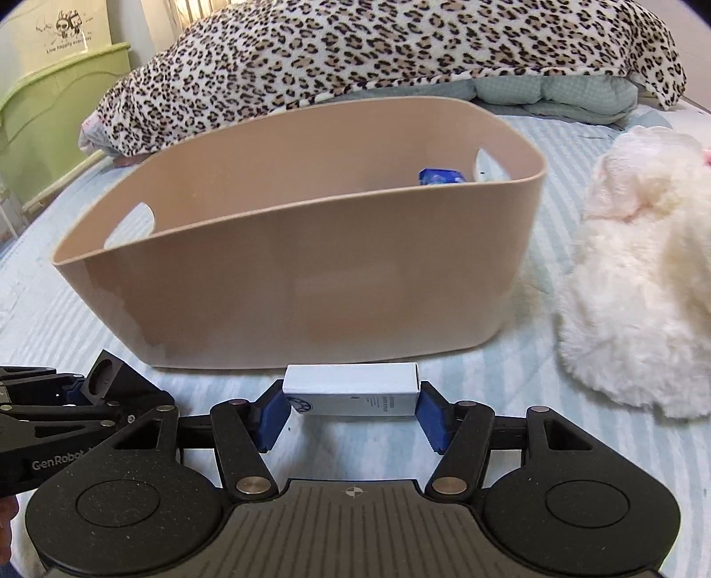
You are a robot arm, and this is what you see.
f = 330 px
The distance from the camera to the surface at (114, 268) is 12.8 cm.
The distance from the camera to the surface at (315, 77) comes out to 50.2 cm.
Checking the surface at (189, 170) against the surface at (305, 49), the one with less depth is the surface at (189, 170).
